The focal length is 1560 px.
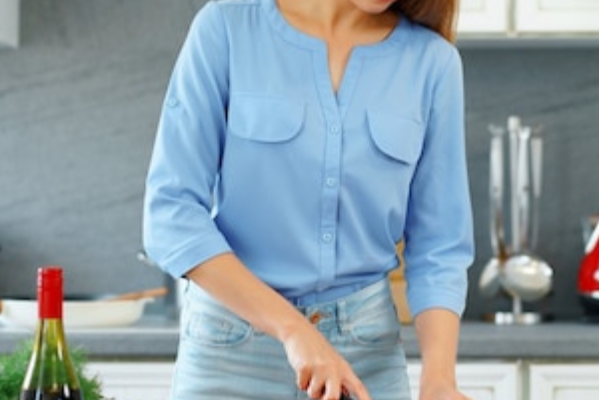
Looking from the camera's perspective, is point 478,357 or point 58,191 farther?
point 58,191

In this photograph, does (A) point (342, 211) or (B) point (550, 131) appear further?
(B) point (550, 131)

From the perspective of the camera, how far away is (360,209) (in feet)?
6.79

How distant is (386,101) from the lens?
207cm

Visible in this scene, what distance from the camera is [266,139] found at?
6.63 ft

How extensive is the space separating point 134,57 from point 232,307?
75.1 inches

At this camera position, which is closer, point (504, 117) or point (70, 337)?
point (70, 337)

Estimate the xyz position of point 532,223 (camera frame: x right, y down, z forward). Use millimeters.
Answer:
(532, 52, 3566)

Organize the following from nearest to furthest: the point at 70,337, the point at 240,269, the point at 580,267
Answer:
the point at 240,269 < the point at 70,337 < the point at 580,267

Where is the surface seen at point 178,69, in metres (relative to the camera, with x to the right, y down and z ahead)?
(-0.16, -0.17, 2.04)

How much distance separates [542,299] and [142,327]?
3.04ft

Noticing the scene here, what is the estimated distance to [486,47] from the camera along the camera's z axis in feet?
12.1

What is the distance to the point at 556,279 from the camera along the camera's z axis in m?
3.72

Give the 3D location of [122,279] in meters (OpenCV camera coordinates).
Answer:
(-0.42, 0.19, 3.74)

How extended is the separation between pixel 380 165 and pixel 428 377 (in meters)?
0.30

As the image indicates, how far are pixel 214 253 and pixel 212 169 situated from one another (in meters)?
0.15

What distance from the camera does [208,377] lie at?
2.02 meters

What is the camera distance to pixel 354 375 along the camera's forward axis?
1849 millimetres

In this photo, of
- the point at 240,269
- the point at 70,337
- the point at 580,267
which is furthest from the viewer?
the point at 580,267

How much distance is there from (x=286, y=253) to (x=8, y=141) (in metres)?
1.85

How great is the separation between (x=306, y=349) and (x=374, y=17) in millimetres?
533

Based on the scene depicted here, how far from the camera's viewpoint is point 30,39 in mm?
3732

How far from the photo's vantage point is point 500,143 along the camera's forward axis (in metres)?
3.59
